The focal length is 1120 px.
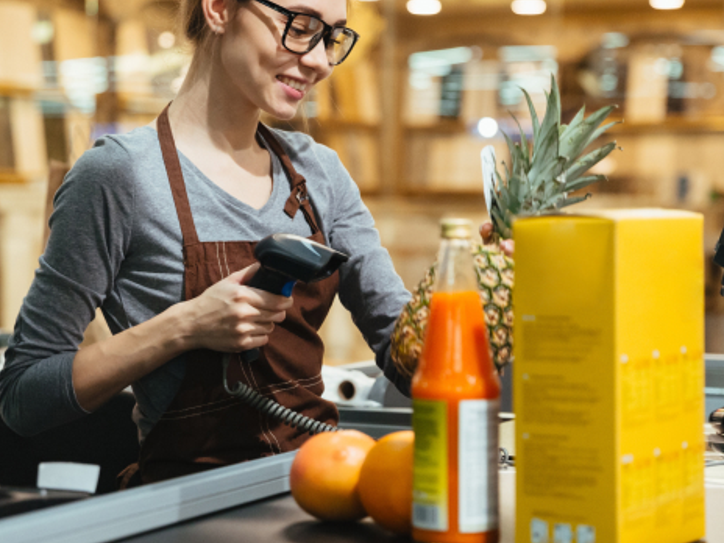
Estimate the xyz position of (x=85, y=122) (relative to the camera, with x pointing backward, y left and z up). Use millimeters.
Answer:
(-7995, 1997, 1075)

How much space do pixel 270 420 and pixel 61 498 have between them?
62cm

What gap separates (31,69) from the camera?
8.09 meters

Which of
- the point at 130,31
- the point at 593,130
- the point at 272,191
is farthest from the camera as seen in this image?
the point at 130,31

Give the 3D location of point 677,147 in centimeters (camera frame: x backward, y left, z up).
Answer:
(-691, -192, 75)

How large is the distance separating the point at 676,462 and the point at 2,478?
136 centimetres

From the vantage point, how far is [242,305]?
1.32m

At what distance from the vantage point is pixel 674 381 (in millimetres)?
971

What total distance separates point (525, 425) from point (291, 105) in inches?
30.9

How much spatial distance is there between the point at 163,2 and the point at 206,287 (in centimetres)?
662

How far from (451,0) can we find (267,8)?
19.7 feet

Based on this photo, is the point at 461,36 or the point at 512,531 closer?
the point at 512,531

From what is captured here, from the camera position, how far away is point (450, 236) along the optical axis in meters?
0.94

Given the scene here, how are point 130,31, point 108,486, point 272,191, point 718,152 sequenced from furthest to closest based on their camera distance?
point 130,31 → point 718,152 → point 108,486 → point 272,191

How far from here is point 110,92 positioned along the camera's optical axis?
7955 millimetres

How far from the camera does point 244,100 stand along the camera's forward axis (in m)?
1.64

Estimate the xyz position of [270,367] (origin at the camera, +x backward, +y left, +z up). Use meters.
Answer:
(-1.58, 0.13, -0.14)

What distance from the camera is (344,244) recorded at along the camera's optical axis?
173 centimetres

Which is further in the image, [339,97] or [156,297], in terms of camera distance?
[339,97]

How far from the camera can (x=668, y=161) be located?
6936 millimetres

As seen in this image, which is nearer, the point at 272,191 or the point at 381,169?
the point at 272,191

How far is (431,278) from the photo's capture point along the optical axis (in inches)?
45.3

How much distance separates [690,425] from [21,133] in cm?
772
